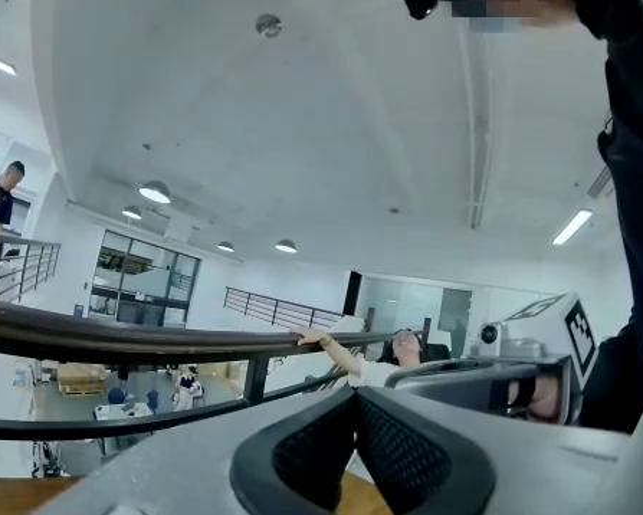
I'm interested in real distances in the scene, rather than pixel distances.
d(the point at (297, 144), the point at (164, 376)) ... 27.7 ft
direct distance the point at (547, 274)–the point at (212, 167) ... 25.5 ft
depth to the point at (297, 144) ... 11.9 ft
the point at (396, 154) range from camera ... 10.6 ft
